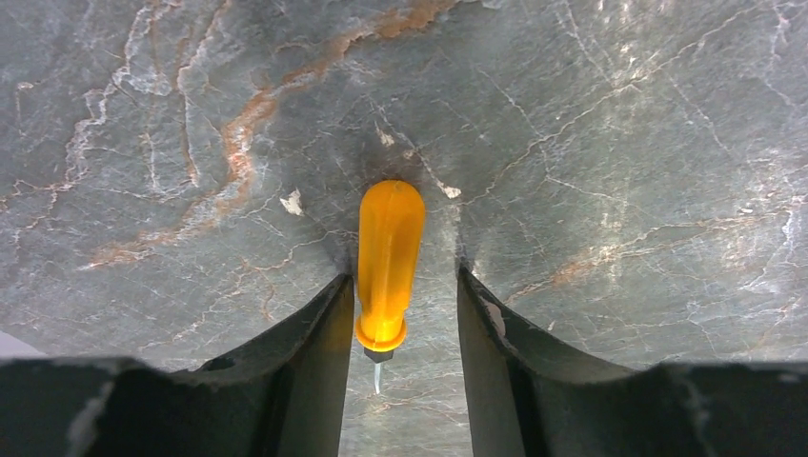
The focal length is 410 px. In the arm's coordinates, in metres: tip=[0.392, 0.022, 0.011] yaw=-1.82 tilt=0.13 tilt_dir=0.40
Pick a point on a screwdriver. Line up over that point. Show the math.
Screwdriver: pixel (391, 209)
Going straight down, the gripper lands at: (405, 281)
Gap right in the image ≈ -0.002 m
Gap up in the image ≈ 0.042 m
Image right, in the arm's axes = (cos(yaw), sin(yaw)) = (cos(-1.82), sin(-1.82)) = (-0.247, -0.969)
Image up, in the arm's axes = (-sin(yaw), cos(yaw)) = (0.969, -0.247)
Move = gap right × image right + gap up × image up = -0.002 × (-0.247, -0.969) + 0.042 × (0.969, -0.247) = (0.041, -0.008) m
Goal = tip + move = (0.392, 0.022) + (0.041, -0.008) = (0.433, 0.014) m
Length of the move = √(0.041² + (-0.008)²) = 0.042 m
Already lined up (within 0.02 m)? 0.042 ≥ 0.02, so no
